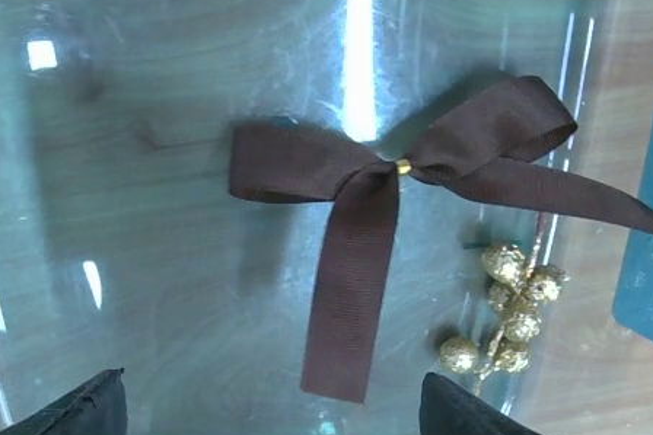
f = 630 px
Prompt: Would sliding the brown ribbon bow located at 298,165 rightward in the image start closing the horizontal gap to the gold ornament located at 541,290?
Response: yes

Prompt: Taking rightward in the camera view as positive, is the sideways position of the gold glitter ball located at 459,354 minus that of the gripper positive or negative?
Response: positive

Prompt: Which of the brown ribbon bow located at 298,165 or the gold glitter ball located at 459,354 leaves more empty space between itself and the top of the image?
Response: the gold glitter ball

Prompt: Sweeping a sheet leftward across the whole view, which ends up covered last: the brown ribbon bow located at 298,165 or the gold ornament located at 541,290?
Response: the brown ribbon bow

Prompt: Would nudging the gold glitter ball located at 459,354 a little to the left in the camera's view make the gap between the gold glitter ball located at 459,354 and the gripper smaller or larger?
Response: smaller

